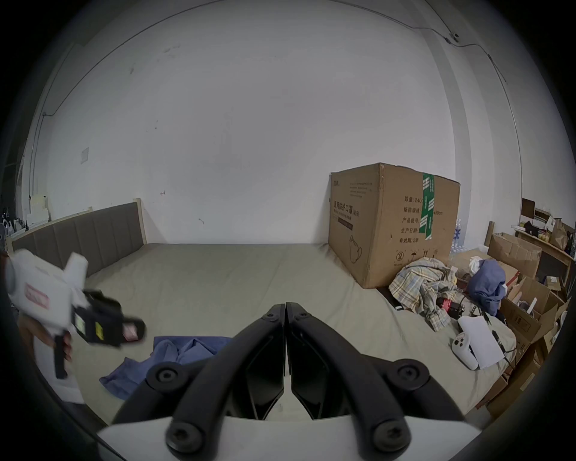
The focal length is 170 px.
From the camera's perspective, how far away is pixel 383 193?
540 mm

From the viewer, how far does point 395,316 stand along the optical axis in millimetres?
453

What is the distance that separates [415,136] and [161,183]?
82.41 inches

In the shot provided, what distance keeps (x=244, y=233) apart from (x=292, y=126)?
0.821m

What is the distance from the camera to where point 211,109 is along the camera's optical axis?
0.941m

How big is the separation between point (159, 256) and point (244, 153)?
877 mm

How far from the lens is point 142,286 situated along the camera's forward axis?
554 millimetres

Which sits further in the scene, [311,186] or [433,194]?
[311,186]

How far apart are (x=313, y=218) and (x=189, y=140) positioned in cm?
107.8

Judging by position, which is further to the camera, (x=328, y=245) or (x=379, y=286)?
(x=328, y=245)

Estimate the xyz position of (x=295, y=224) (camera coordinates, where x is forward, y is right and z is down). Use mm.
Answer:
(1192, 55, -45)

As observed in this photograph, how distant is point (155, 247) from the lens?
3.395 feet

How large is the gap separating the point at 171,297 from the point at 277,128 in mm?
1129

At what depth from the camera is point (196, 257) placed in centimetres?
92.3

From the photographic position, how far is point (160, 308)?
1.487 feet

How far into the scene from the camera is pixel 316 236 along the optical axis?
4.005 ft

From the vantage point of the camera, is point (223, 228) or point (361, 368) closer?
point (361, 368)

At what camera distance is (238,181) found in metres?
1.094

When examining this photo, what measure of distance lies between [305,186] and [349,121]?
1.924 feet

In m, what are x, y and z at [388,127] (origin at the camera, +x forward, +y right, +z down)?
(1.013, 0.776, -0.805)

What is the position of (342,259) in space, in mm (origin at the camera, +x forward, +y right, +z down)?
(922, 304, 158)

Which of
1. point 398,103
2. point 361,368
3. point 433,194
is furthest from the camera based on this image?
point 398,103

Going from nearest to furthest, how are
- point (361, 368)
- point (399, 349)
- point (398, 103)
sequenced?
point (361, 368) → point (399, 349) → point (398, 103)
